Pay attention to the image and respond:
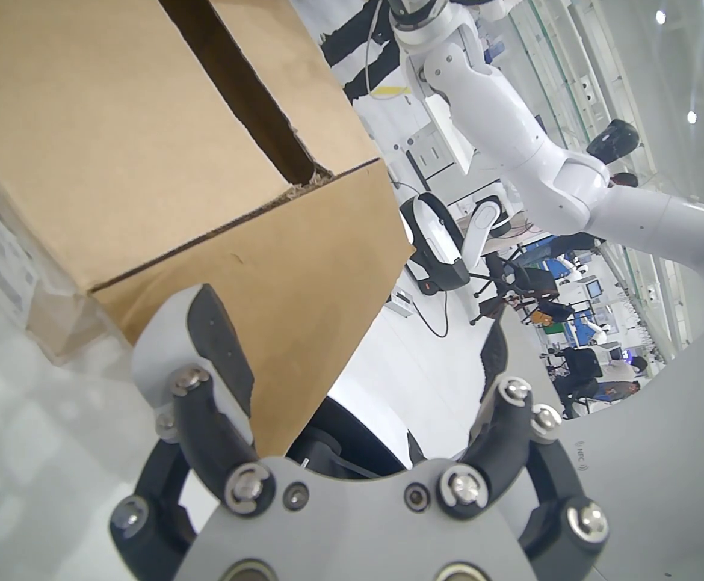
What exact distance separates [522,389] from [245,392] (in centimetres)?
8.6

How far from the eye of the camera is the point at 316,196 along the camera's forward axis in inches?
7.85

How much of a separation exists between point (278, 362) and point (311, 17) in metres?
3.125

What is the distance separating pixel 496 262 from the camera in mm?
2563

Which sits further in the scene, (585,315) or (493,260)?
(585,315)

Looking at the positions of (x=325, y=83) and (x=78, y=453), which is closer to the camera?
(x=78, y=453)

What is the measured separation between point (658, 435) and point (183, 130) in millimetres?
508

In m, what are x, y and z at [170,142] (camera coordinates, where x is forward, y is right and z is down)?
(0.129, -0.083, -0.067)

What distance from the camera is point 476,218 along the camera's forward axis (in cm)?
183.8

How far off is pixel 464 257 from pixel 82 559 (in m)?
2.108

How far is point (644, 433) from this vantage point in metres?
0.299

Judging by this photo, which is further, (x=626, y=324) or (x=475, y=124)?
(x=626, y=324)

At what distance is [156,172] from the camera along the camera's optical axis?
0.121 m

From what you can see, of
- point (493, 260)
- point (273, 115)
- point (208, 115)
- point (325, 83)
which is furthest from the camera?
point (493, 260)

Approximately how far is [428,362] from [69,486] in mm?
1922

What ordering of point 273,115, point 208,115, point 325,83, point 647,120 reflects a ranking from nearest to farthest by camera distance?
1. point 208,115
2. point 273,115
3. point 325,83
4. point 647,120

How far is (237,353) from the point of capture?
4.07 inches

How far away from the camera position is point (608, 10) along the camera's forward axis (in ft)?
12.416

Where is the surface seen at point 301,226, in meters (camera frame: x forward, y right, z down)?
(0.181, -0.032, -0.040)

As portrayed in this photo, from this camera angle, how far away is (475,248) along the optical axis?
193.4 cm

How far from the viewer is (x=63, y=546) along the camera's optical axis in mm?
161

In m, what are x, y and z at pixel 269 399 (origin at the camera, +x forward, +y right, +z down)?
(0.152, -0.044, 0.058)

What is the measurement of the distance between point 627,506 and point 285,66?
546 mm
